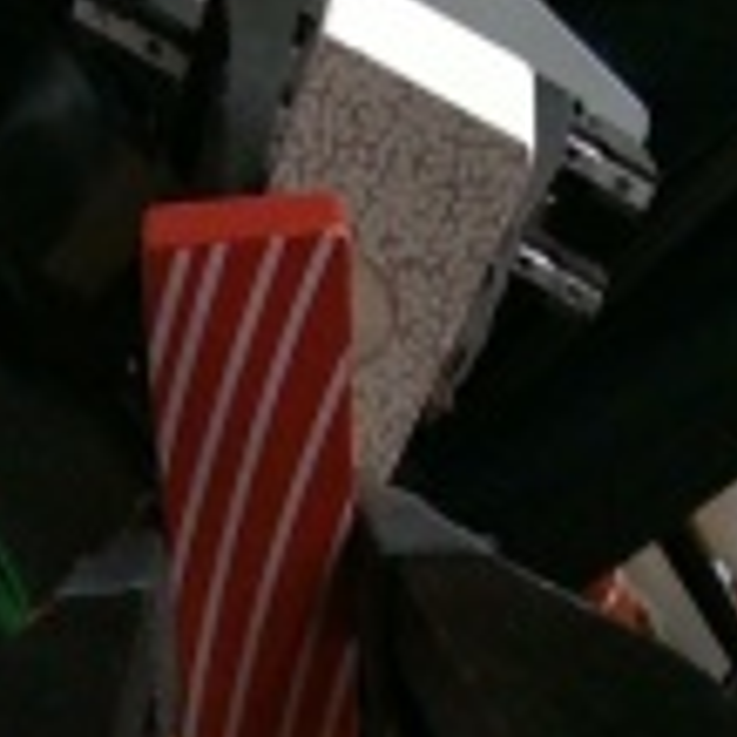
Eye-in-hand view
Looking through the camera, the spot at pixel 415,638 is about 0.105 meters away.
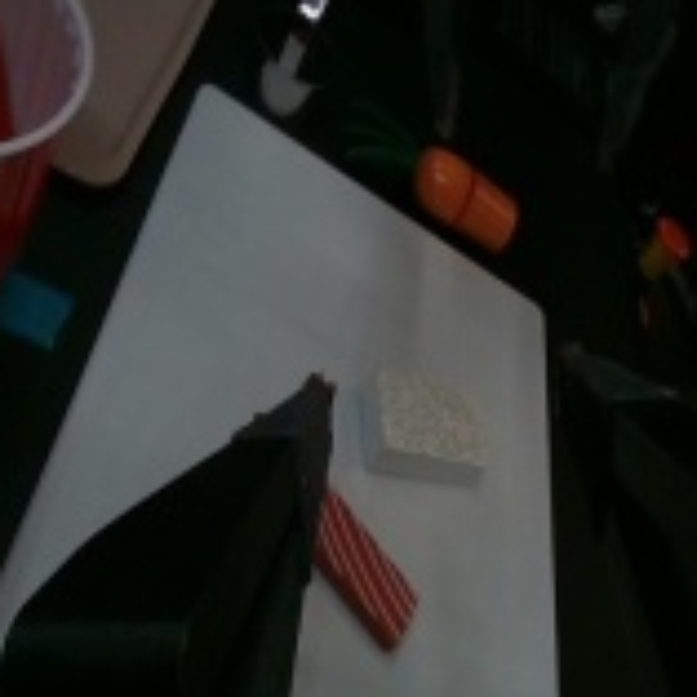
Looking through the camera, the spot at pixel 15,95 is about 0.303 meters away.
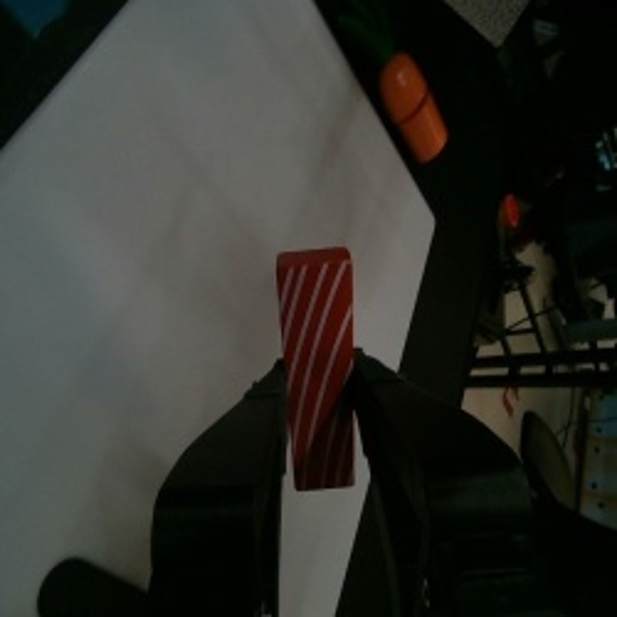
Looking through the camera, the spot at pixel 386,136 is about 0.350 meters away.
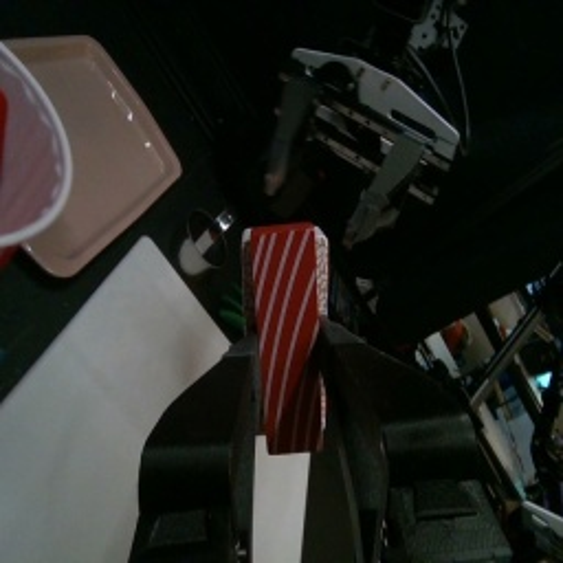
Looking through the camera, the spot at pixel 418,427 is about 0.073 meters away.
